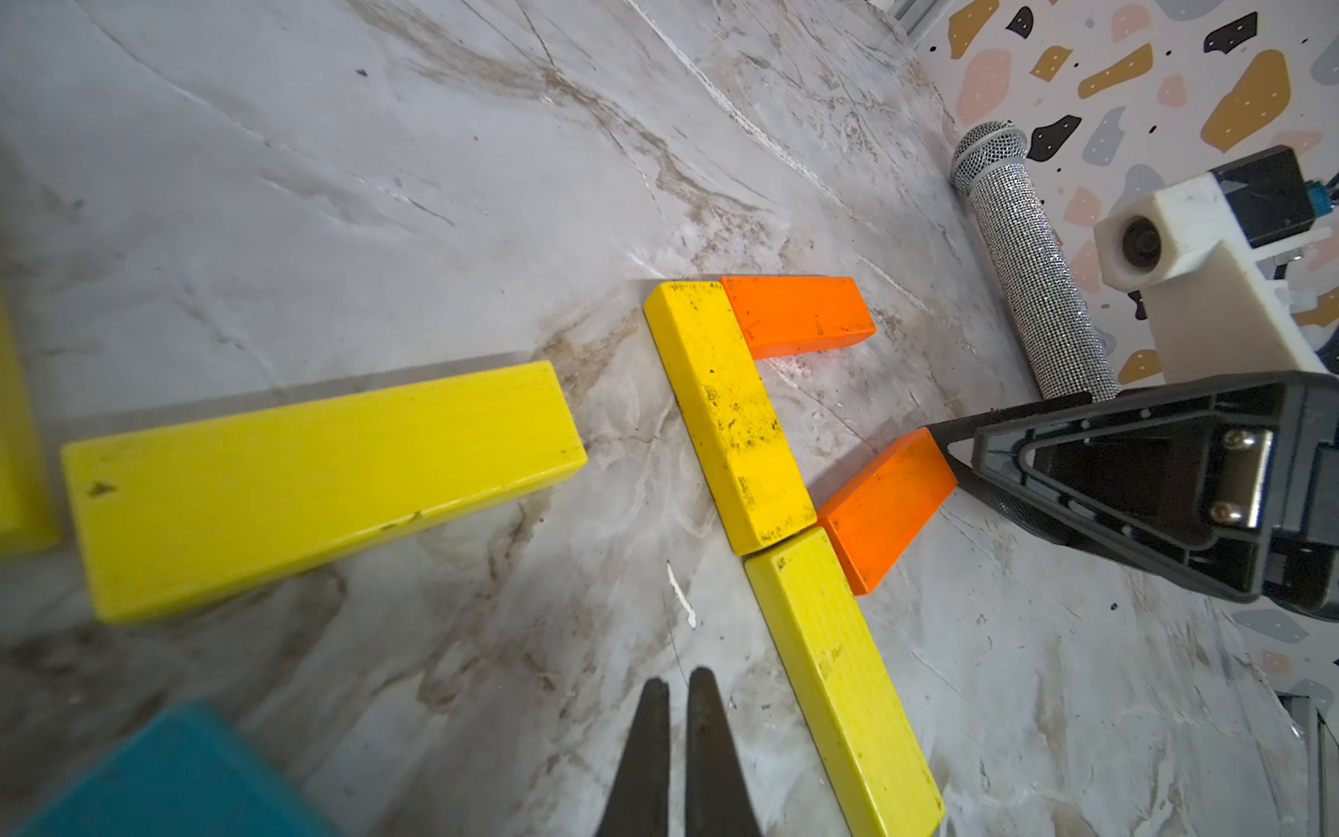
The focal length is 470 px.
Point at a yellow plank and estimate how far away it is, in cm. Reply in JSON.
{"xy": [216, 507], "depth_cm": 8.4}
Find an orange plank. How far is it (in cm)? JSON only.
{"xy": [797, 315], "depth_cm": 19.4}
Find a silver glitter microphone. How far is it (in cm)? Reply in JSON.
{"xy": [1062, 344], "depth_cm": 31.5}
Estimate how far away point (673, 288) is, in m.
0.161
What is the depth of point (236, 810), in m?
0.073
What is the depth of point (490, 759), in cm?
10.3
